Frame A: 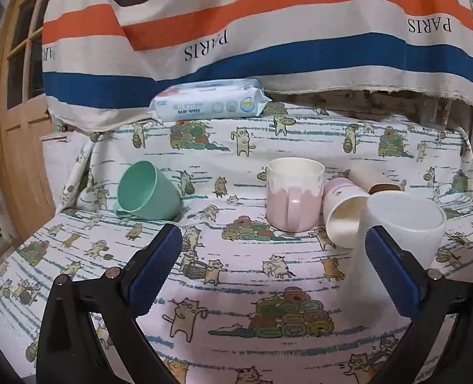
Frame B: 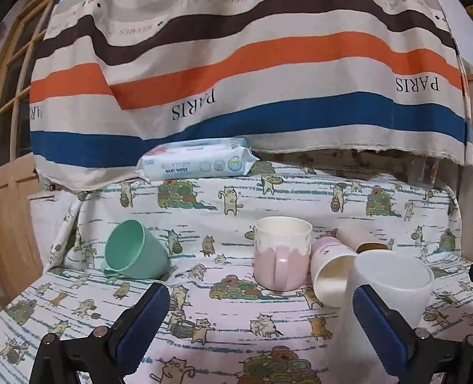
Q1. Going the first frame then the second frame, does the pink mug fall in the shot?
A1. Yes

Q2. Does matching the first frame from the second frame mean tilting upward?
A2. No

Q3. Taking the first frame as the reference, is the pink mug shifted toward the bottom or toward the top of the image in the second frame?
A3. Toward the bottom

